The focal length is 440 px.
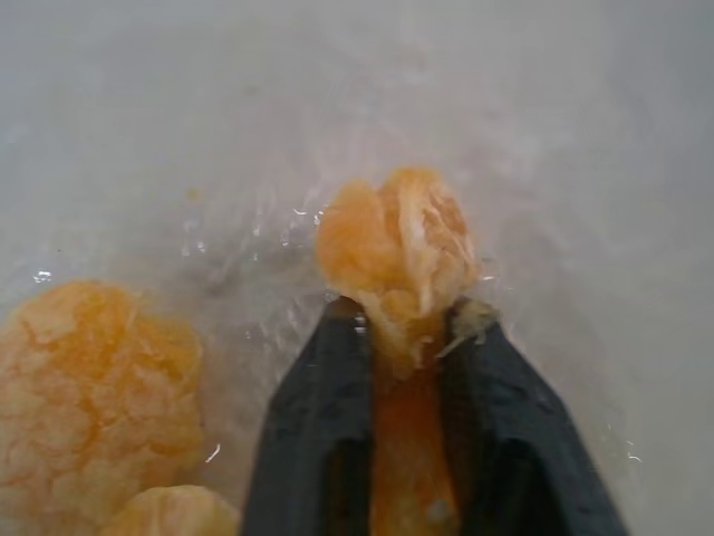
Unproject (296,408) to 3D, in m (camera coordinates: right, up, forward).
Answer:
(-0.008, -0.021, 0.065)

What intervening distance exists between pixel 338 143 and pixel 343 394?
8.0 centimetres

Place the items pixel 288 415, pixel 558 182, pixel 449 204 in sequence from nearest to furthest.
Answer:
pixel 288 415, pixel 449 204, pixel 558 182

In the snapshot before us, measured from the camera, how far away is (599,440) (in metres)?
0.096

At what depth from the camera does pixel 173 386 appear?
9.3cm

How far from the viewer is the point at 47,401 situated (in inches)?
3.33

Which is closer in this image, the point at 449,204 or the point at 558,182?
the point at 449,204

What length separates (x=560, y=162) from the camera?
11.6cm

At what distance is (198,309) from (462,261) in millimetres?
70

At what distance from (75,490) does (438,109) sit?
0.123m

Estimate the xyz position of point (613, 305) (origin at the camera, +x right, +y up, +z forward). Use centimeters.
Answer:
(6.3, -0.9, 10.4)

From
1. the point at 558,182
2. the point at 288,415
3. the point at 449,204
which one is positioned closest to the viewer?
the point at 288,415

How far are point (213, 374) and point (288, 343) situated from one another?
0.067ft

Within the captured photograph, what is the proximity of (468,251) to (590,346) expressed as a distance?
0.141 feet

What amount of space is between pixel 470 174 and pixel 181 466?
0.326ft

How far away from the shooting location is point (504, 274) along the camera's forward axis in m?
0.109

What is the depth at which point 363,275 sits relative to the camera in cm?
8.1

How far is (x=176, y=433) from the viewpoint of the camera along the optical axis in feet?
0.306

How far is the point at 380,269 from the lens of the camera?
8.0 cm

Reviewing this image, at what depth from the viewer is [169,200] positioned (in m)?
0.124

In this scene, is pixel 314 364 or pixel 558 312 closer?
pixel 314 364

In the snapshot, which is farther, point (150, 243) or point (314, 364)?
point (150, 243)

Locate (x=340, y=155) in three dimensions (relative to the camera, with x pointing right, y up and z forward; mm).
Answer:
(-3, 31, 124)
